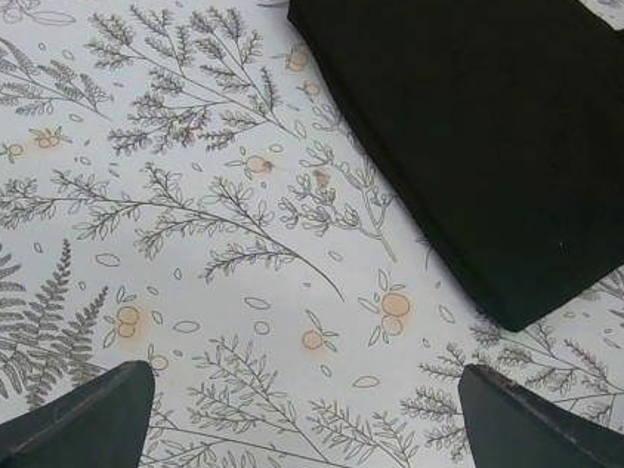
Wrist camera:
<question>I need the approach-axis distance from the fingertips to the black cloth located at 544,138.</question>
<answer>Approx. 16.4 centimetres.</answer>
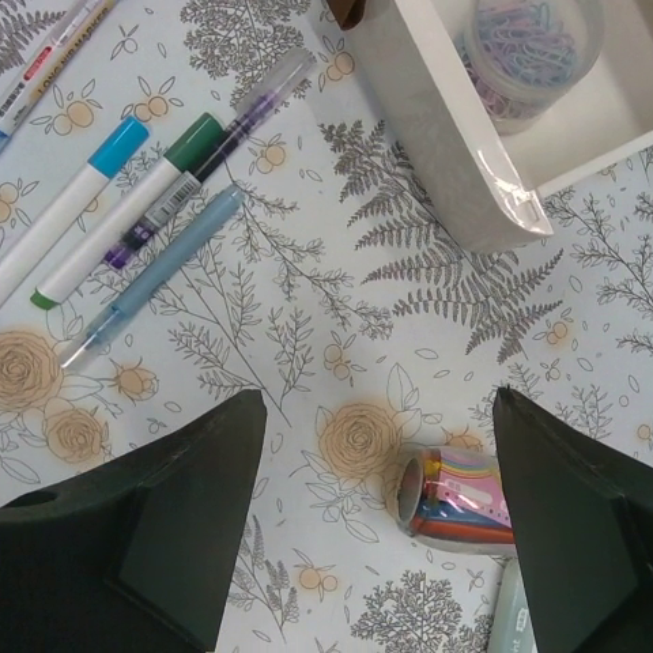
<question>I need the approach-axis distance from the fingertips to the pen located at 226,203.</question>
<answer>Approx. 13.3 centimetres.</answer>
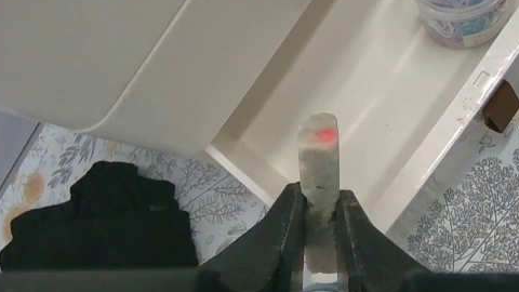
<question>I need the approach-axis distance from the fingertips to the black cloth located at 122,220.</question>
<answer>Approx. 8.1 centimetres.</answer>
